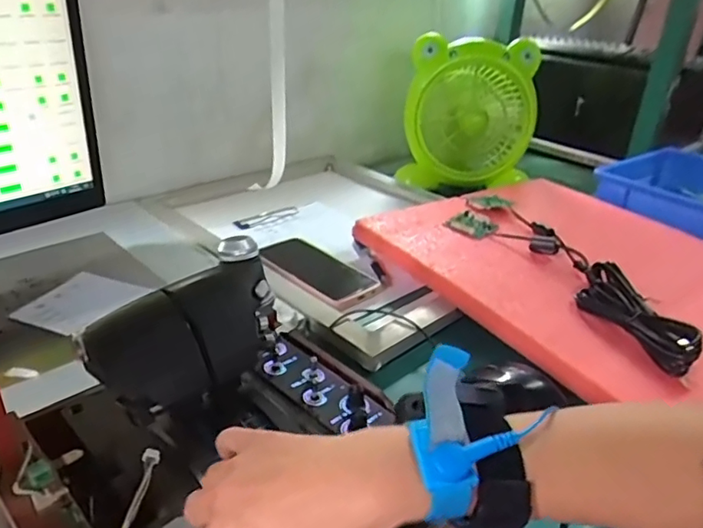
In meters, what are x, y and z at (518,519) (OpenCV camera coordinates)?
(0.075, 0.115, 0.255)

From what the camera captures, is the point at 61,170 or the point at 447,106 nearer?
the point at 61,170

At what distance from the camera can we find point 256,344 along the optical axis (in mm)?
426

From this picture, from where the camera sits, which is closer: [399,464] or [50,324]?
[399,464]

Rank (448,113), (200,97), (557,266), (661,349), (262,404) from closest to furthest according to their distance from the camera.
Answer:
1. (262,404)
2. (661,349)
3. (557,266)
4. (200,97)
5. (448,113)

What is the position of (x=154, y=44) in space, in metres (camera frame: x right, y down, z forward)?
(-0.294, -0.327, 0.848)

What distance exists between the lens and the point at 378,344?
58.7cm

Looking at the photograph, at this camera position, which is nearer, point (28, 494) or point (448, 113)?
point (28, 494)

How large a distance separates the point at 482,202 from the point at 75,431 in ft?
2.074

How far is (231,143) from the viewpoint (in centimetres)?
92.4

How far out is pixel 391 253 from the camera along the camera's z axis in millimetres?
730

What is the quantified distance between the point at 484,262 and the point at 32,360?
1.648 ft

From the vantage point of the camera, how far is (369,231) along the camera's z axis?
2.463 feet

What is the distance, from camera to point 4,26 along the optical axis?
55.7cm

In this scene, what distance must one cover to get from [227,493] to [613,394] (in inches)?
15.79

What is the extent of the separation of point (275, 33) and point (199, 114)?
18.13 inches

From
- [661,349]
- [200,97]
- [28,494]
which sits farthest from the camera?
[200,97]

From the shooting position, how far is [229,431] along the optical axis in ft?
1.051

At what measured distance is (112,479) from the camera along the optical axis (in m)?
0.353

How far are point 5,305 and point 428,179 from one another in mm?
717

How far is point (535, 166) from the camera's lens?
1.238 metres

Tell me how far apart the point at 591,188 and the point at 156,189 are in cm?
78.6

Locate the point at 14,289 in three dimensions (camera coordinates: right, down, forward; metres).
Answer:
(-0.379, 0.029, 0.639)
